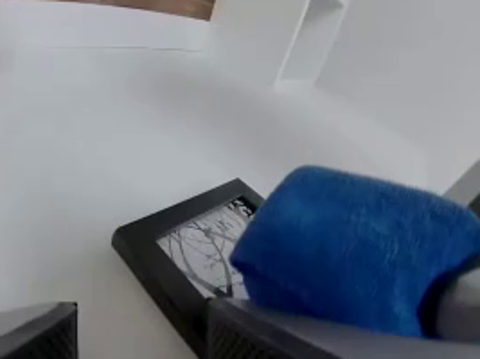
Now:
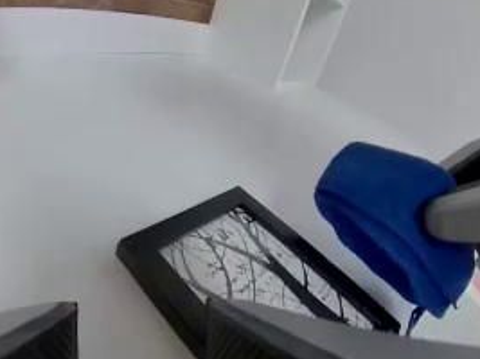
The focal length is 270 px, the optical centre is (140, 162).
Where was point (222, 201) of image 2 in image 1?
[220, 193]
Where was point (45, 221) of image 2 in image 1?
[40, 211]
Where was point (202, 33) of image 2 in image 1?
[202, 29]
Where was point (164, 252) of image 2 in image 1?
[161, 242]
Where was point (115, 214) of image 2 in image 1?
[112, 208]
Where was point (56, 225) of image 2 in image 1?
[51, 215]
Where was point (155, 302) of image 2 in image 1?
[152, 294]
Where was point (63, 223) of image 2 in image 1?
[59, 213]
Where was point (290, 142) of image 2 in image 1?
[289, 139]
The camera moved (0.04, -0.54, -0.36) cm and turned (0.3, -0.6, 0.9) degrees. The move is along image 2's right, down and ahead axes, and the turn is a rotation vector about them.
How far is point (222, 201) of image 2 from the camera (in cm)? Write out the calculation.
In image 1: (220, 193)
Lens distortion: small
Corrected for the turn = (220, 193) rotated by (-0.3, 0.6, -0.9) degrees = (224, 193)
Shift in y = 193 - 201 = -8 px, too small to triangulate
Depth by eye: about 18.8 cm
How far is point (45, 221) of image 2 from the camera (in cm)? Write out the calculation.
In image 1: (40, 211)
Lens distortion: small
Corrected for the turn = (40, 211) rotated by (-0.3, 0.6, -0.9) degrees = (44, 214)
Shift in y = 214 - 221 = -7 px, too small to triangulate
Depth by eye: about 16.3 cm
